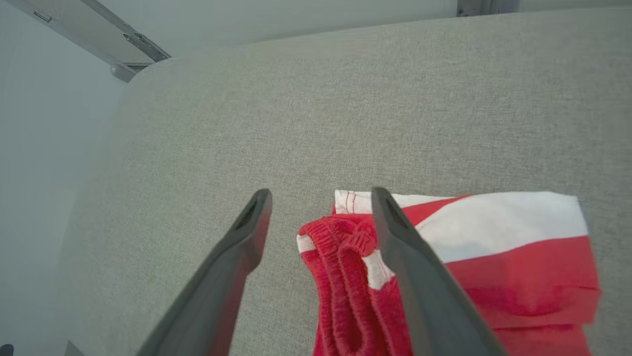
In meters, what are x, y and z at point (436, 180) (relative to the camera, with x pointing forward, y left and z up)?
(0.200, -0.094, -0.002)

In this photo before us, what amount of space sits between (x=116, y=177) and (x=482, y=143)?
1.579 ft

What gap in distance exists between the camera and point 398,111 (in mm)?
231

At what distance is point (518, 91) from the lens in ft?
0.66

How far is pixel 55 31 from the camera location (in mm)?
643

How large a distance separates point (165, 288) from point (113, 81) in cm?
85.4

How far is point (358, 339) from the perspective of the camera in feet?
0.48

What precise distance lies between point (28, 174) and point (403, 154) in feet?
2.95

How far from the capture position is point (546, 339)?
11.9 centimetres

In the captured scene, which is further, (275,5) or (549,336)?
(275,5)

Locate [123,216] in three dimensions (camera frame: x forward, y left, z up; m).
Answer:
(0.346, 0.273, -0.054)

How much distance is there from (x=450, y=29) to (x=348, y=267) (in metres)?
0.25

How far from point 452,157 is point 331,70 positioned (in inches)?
6.24

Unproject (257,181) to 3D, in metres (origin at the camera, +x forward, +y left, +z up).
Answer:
(0.265, 0.062, -0.004)

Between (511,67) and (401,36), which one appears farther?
(401,36)

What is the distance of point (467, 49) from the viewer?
232 mm

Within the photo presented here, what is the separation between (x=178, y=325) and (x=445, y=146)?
0.21 m

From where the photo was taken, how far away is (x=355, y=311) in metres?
0.15

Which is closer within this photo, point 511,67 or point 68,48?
point 511,67

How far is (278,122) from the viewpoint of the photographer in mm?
279

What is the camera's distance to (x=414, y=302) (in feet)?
0.22

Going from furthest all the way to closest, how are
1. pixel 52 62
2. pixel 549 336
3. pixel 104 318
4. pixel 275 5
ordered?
pixel 52 62 > pixel 275 5 > pixel 104 318 > pixel 549 336

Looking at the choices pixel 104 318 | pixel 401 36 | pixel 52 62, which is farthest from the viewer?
pixel 52 62
